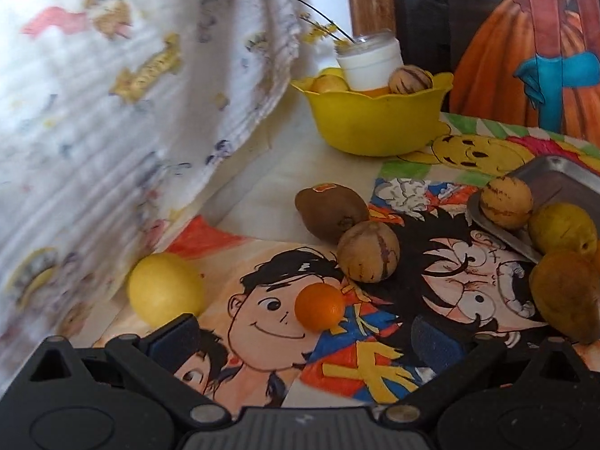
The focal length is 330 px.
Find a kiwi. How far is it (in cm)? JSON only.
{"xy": [332, 213], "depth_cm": 26.9}
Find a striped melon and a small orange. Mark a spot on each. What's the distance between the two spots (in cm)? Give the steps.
Striped melon: at (369, 251), depth ≈ 23.2 cm
Small orange: at (319, 308), depth ≈ 20.9 cm
Gap across the image ≈ 5.0 cm
Depth gap = 23.2 − 20.9 = 2.3 cm
Straight-line distance = √(gap across the image² + depth gap²) = √(5.0² + 2.3²) = 5.5 cm
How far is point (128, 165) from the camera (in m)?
0.181
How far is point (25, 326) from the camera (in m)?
0.120
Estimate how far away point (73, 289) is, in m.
0.156
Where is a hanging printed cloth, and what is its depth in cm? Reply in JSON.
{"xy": [78, 103], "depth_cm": 13.4}
